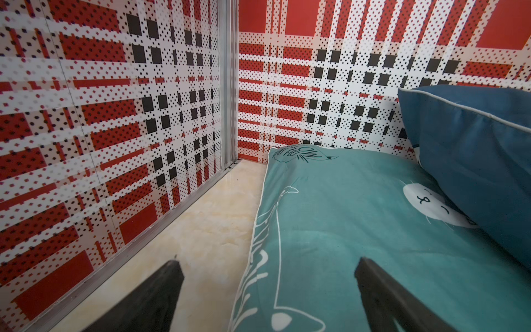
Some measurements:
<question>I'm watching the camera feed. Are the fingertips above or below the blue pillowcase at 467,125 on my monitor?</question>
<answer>The fingertips appear below the blue pillowcase at 467,125 in the image.</answer>
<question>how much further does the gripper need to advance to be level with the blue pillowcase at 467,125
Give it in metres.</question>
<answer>Still 0.174 metres.</answer>
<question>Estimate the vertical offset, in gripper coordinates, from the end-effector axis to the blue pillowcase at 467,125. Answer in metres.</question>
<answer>Go 0.022 metres up.</answer>
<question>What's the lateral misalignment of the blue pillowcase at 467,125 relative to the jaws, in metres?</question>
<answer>About 0.262 metres right.</answer>
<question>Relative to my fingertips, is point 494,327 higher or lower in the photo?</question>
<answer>Point 494,327 is lower in the photo.</answer>
